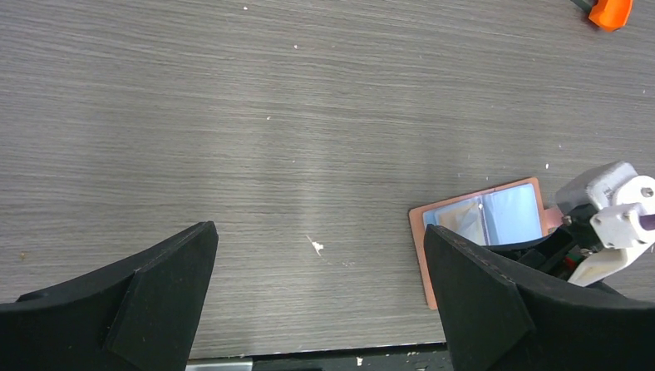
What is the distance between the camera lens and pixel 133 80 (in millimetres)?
301

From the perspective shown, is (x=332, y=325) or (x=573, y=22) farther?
(x=573, y=22)

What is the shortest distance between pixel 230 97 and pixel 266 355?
0.24m

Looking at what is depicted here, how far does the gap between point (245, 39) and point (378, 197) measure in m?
0.19

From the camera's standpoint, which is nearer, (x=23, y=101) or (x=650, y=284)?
(x=23, y=101)

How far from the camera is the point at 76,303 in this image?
0.07m

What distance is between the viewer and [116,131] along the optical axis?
0.30 metres

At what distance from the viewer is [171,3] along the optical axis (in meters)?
0.31

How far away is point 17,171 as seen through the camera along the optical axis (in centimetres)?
28.1

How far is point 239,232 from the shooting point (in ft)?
1.06

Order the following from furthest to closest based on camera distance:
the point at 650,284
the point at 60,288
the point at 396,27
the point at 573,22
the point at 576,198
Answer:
the point at 650,284 > the point at 573,22 > the point at 396,27 > the point at 576,198 > the point at 60,288

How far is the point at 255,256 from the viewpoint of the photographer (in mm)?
326

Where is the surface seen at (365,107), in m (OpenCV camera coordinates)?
(0.037, -0.076, 0.352)

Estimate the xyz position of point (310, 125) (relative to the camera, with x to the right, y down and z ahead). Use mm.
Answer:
(-16, -57, 338)

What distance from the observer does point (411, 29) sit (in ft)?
1.20

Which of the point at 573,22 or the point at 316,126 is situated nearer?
the point at 316,126

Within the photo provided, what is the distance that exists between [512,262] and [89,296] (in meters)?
0.10

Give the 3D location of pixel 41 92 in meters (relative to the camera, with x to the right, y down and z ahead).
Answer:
(-0.231, -0.075, 0.285)

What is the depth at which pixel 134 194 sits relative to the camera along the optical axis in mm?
302

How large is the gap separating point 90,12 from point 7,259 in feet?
0.69

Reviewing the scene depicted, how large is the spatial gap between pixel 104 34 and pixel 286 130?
17.0 cm

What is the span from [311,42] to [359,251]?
205 millimetres

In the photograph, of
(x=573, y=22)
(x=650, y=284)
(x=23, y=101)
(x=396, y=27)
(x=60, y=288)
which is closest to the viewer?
(x=60, y=288)
